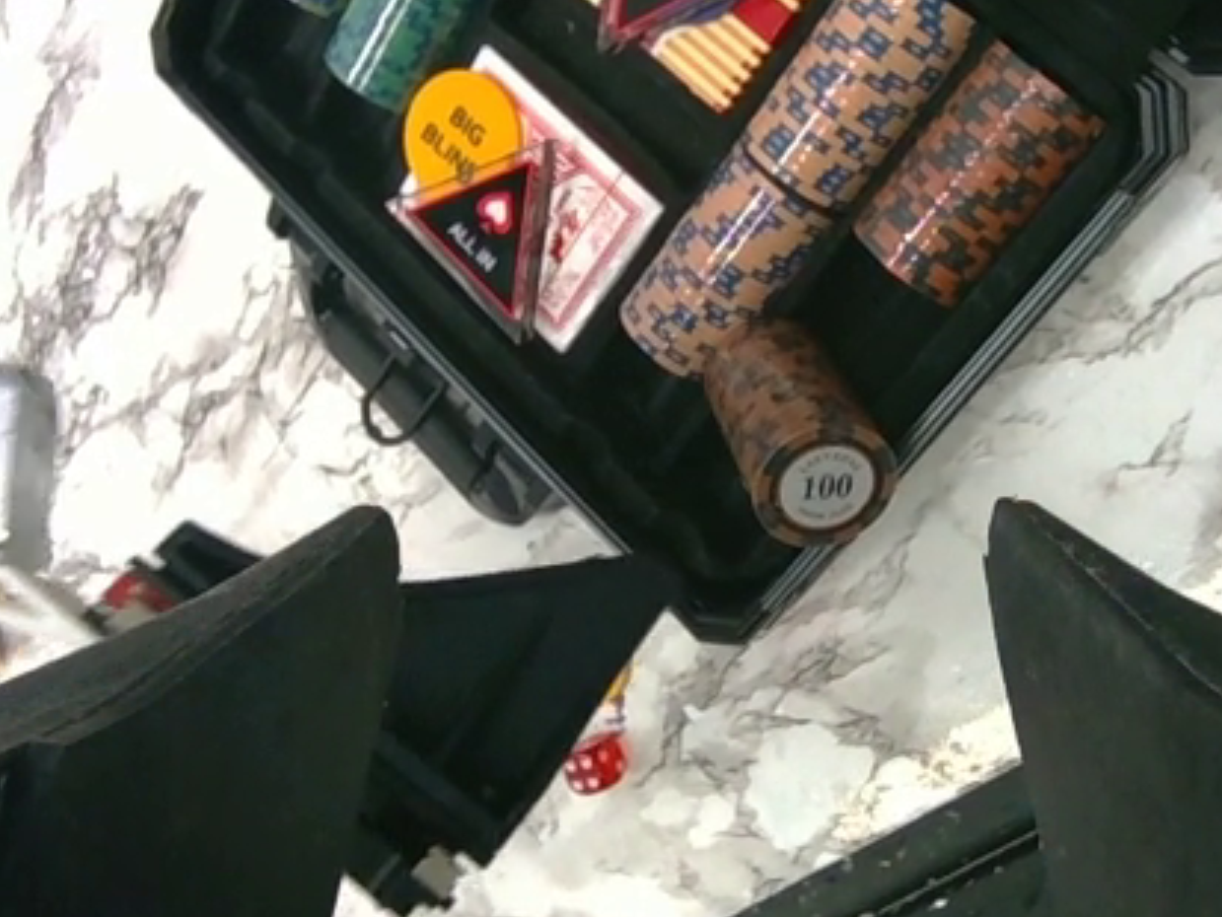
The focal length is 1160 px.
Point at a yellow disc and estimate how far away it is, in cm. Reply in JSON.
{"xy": [463, 122], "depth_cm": 40.4}
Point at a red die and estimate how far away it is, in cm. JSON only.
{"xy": [599, 761], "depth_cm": 44.2}
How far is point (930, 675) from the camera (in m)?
0.392
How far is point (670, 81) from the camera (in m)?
0.377
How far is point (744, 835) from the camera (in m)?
0.435
